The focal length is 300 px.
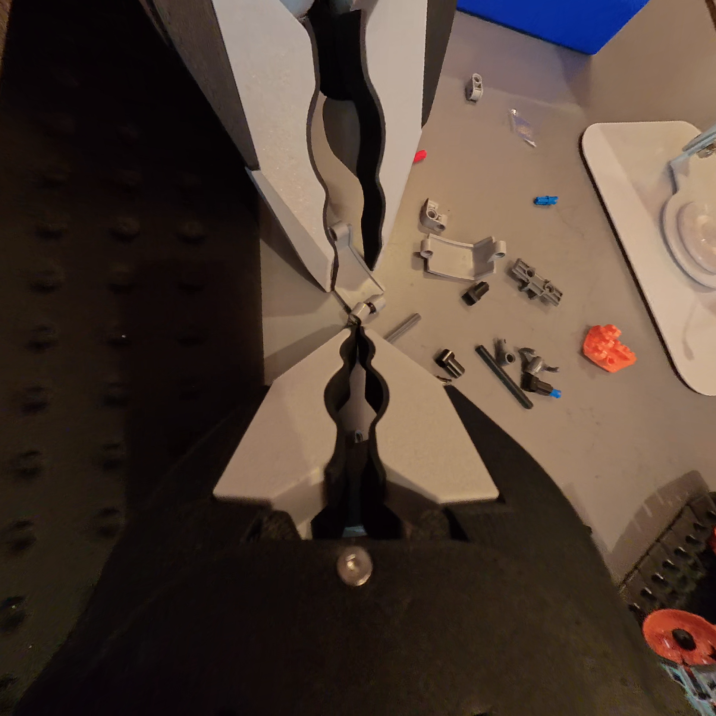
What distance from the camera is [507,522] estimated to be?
0.196ft

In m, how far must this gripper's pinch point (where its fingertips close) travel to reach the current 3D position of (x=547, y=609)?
0.123

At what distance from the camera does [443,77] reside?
0.212 m

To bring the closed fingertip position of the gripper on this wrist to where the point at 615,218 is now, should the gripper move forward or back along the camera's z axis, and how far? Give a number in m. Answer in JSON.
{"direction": "forward", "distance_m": 0.074}

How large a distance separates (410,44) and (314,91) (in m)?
0.038

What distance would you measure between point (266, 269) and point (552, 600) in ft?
0.509

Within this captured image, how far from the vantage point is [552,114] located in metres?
0.236

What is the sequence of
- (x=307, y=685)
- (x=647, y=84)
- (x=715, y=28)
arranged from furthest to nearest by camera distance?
(x=715, y=28)
(x=647, y=84)
(x=307, y=685)

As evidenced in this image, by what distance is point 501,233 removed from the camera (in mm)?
199

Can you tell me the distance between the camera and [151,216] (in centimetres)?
12.3

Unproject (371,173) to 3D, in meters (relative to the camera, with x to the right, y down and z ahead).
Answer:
(0.005, -0.076, 0.124)

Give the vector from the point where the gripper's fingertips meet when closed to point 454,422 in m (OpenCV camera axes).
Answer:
(0.026, 0.032, -0.071)

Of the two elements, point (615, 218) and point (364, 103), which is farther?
point (615, 218)

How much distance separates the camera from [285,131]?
98mm

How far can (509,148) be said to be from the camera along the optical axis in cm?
21.6

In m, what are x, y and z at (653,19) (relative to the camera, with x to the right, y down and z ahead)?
(0.299, -0.342, 0.304)

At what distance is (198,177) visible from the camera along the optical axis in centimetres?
13.1

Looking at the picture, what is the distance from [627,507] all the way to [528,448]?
76 millimetres

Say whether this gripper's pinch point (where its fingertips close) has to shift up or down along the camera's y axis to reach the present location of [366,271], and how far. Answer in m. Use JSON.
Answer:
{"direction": "up", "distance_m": 0.033}

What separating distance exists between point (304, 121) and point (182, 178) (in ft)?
0.215

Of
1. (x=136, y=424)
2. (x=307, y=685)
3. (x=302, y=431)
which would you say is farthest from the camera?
(x=136, y=424)

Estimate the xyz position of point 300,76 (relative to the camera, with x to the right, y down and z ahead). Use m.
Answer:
(-0.018, -0.086, 0.091)

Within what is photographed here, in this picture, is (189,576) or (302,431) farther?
(302,431)

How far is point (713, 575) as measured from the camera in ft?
0.578

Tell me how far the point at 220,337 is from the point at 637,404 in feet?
0.842

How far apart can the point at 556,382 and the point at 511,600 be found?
0.174 m

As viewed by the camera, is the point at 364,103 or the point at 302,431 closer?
the point at 302,431
